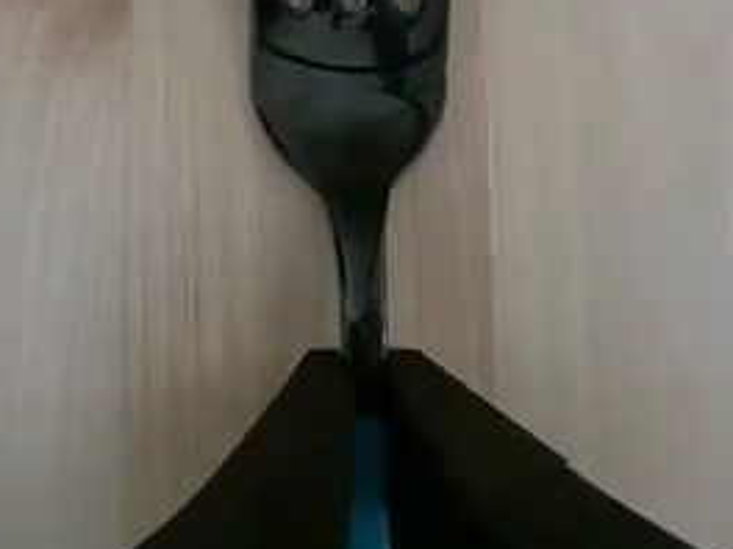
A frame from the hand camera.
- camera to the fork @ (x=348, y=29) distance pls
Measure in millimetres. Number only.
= 112
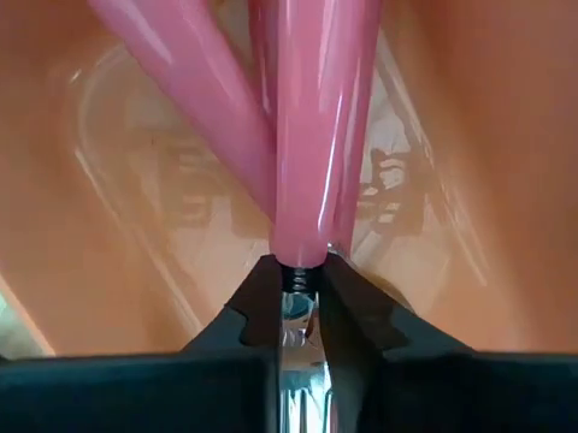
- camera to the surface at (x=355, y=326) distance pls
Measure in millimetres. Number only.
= 72
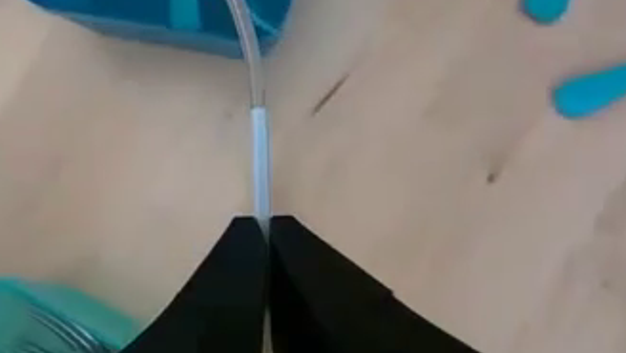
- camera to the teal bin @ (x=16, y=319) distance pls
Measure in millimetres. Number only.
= 310
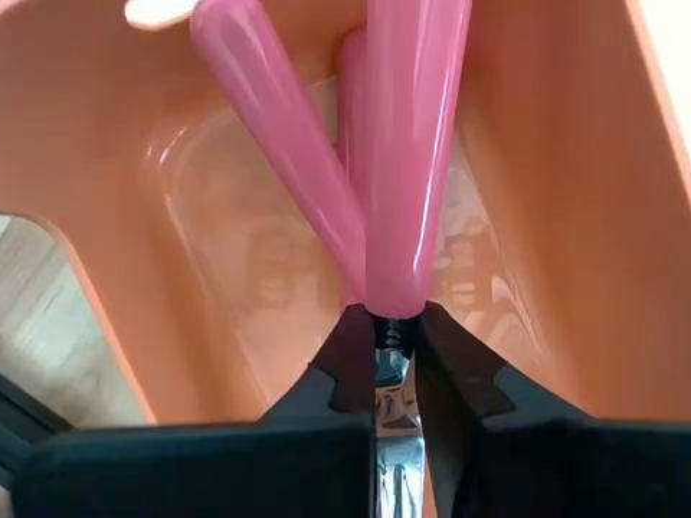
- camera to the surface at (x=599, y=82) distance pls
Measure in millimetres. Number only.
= 103
